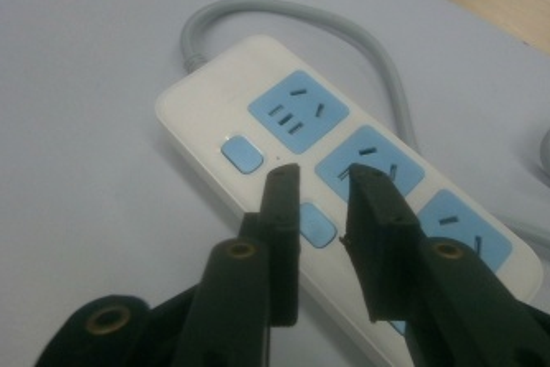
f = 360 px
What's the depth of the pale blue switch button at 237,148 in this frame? 15.2 cm.
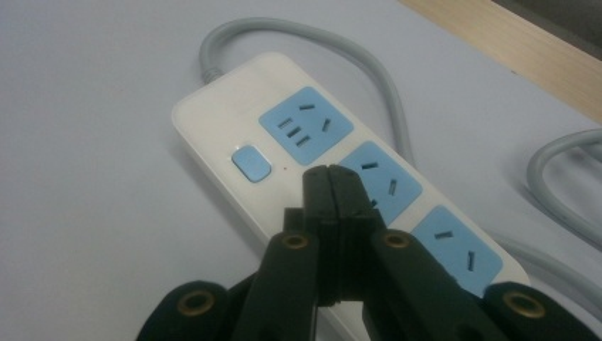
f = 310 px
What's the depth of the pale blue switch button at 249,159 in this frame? 13.8 cm.
